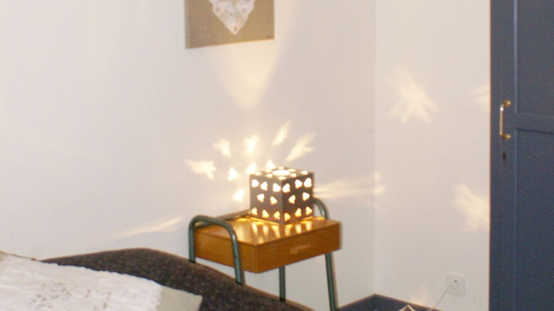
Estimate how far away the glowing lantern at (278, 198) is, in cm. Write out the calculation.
Endpoints: (249, 196), (313, 196)
Real size ~ 22.0 cm
Size in the image = 313 - 249 = 64 px
Focal length ~ 1090 px
Depth = focal length * real size / size in the image = 1090 * 22.0 / 64 = 374.7 cm
